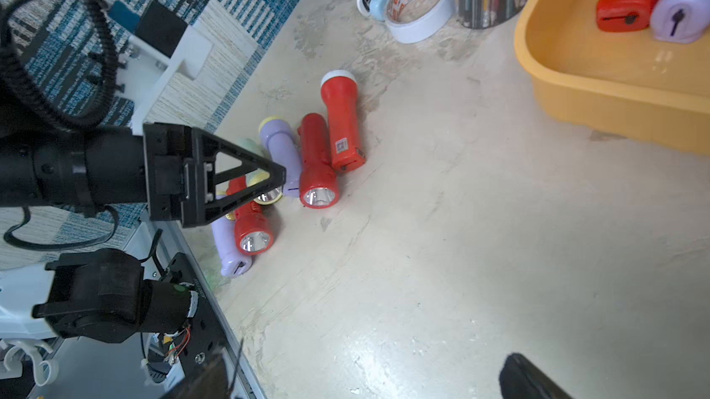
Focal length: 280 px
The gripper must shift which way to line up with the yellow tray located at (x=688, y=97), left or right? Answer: right
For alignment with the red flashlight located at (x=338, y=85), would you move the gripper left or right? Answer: left
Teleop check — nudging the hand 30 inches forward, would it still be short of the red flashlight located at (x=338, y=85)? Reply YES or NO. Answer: NO
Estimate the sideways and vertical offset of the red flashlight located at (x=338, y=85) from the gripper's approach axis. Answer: left 0.037 meters, up 0.064 meters
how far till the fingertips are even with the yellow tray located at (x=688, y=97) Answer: 0.097 meters
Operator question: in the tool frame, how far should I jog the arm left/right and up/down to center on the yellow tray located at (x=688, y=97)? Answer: right 0.168 meters, up 0.072 meters
